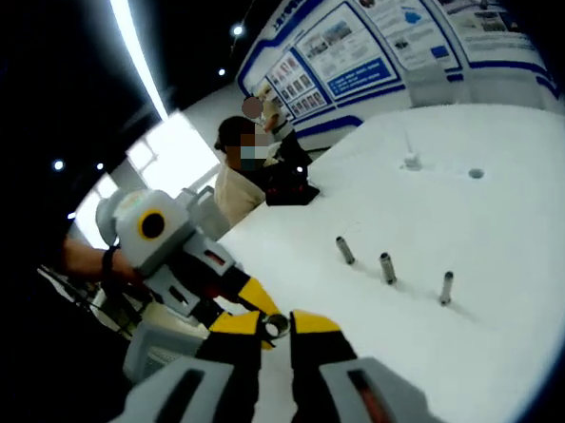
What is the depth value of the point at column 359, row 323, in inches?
8.8

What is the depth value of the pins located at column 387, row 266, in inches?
8.9

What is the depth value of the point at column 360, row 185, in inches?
19.8

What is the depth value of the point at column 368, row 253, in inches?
12.5

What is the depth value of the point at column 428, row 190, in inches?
13.1

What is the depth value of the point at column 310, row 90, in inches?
104.9

